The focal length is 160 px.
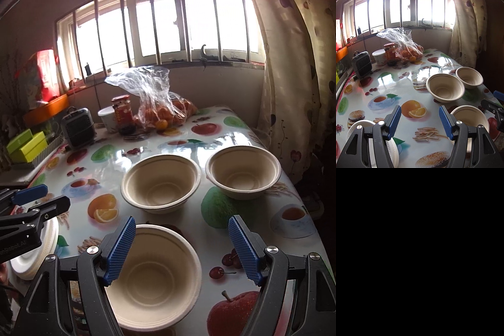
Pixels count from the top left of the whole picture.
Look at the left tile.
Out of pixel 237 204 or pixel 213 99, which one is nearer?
pixel 237 204

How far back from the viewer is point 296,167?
0.415m

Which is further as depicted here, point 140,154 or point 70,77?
point 70,77

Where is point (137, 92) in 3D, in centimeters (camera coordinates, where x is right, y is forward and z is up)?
(-11.4, 52.3, 27.3)

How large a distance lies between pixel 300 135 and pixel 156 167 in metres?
0.468

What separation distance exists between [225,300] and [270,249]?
5.11 inches

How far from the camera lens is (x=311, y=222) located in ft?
0.560

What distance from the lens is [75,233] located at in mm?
239

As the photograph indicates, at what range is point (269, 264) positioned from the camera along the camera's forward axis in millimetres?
57

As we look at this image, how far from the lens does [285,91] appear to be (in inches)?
14.41

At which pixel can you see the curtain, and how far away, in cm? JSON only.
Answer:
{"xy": [298, 90], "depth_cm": 33.0}

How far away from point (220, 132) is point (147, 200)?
0.303 m

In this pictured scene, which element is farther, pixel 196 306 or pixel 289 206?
pixel 289 206

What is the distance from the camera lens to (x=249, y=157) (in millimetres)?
278

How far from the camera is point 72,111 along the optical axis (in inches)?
19.71

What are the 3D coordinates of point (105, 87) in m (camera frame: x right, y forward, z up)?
(-0.330, 0.697, 0.414)

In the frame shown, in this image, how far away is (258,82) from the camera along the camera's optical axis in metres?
0.582

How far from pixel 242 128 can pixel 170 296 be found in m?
0.466
